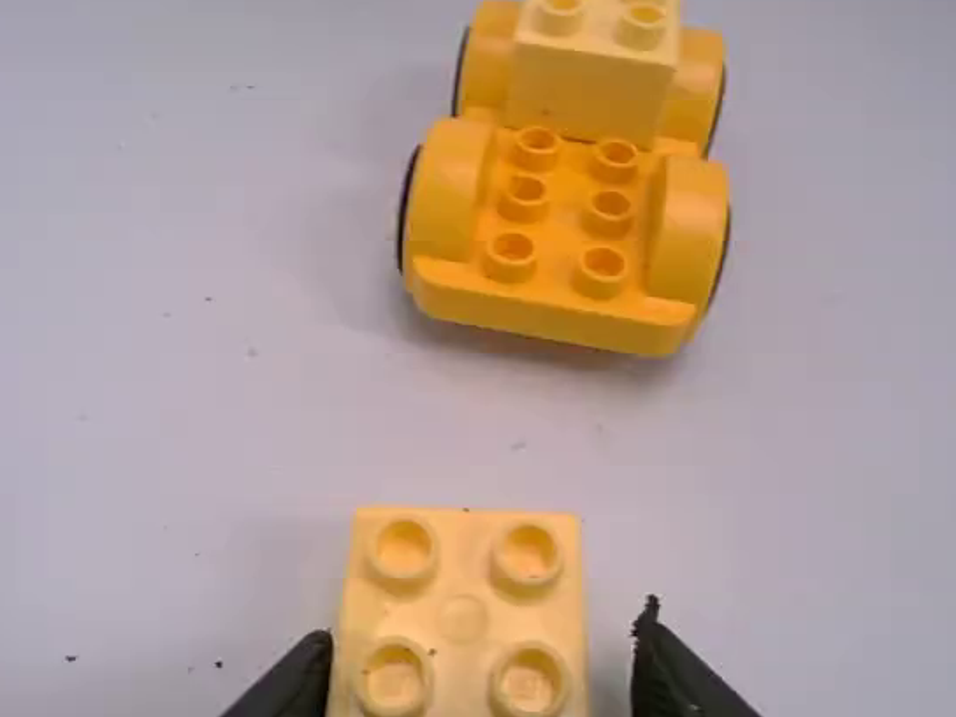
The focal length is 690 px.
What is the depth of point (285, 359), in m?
0.131
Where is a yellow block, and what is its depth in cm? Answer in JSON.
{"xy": [459, 691], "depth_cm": 8.1}
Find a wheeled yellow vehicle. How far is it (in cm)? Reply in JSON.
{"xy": [564, 215], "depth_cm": 12.6}
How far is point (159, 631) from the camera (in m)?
0.102
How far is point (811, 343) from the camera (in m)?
0.143
